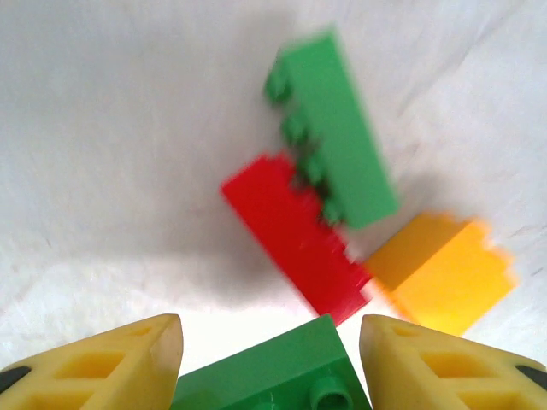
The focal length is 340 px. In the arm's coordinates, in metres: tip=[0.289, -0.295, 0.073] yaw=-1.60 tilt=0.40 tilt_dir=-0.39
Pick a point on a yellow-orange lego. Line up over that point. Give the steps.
Yellow-orange lego: pixel (440, 269)
Going straight down, the gripper lands at: (271, 333)
Gap right in the picture: about 0.064 m
Gap up in the picture: about 0.011 m
Picture right, in the arm's axes = (cos(yaw), sin(yaw)) = (cos(-1.60), sin(-1.60)) = (-0.029, -1.000)
Picture up, in the arm's axes = (-sin(yaw), cos(yaw)) = (1.000, -0.029)
Move = gap right * picture right + gap up * picture up = 0.064 * (-0.029, -1.000) + 0.011 * (1.000, -0.029) = (0.009, -0.064) m
Target = tip + move = (0.289, -0.295) + (0.009, -0.064) = (0.298, -0.359) m
Distance to move = sqrt(0.009^2 + (-0.064)^2) = 0.065 m
Already lined up (within 0.02 m)? 0.065 >= 0.02, so no
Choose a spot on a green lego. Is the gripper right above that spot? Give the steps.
Green lego: pixel (273, 379)
Going straight down, the gripper lands at: (271, 333)
Gap right in the picture: about -0.001 m
Gap up in the picture: about -0.005 m
Picture right, in the arm's axes = (cos(yaw), sin(yaw)) = (cos(-1.60), sin(-1.60)) = (-0.029, -1.000)
Picture up, in the arm's axes = (-sin(yaw), cos(yaw)) = (1.000, -0.029)
Move = gap right * picture right + gap up * picture up = -0.001 * (-0.029, -1.000) + (-0.005) * (1.000, -0.029) = (-0.005, 0.001) m
Target = tip + move = (0.289, -0.295) + (-0.005, 0.001) = (0.284, -0.294) m
Distance to move = sqrt((-0.005)^2 + 0.001^2) = 0.005 m
Lined up (within 0.02 m)? 0.005 < 0.02, so yes
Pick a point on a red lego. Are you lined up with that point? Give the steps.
Red lego: pixel (295, 235)
Going straight down, the gripper lands at: (271, 333)
Gap right in the picture: about 0.011 m
Gap up in the picture: about 0.024 m
Picture right, in the arm's axes = (cos(yaw), sin(yaw)) = (cos(-1.60), sin(-1.60)) = (-0.029, -1.000)
Picture up, in the arm's axes = (-sin(yaw), cos(yaw)) = (1.000, -0.029)
Move = gap right * picture right + gap up * picture up = 0.011 * (-0.029, -1.000) + 0.024 * (1.000, -0.029) = (0.024, -0.012) m
Target = tip + move = (0.289, -0.295) + (0.024, -0.012) = (0.313, -0.307) m
Distance to move = sqrt(0.024^2 + (-0.012)^2) = 0.027 m
Lined up (within 0.02 m)? 0.027 >= 0.02, so no
